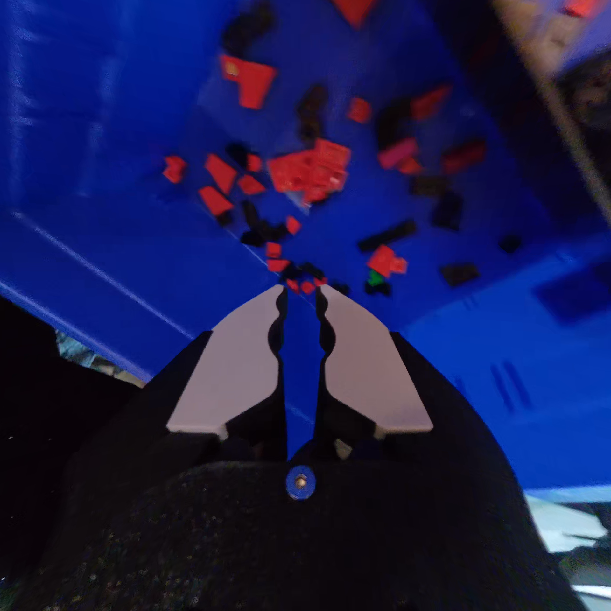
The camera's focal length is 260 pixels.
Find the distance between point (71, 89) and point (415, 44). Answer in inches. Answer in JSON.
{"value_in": 4.8}
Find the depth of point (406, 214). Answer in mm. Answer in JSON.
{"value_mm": 139}
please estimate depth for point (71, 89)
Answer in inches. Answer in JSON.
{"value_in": 3.2}
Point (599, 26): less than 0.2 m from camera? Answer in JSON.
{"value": true}
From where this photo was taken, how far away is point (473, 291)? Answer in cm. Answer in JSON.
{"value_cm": 15.6}
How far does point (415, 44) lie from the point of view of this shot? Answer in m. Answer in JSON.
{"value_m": 0.100}
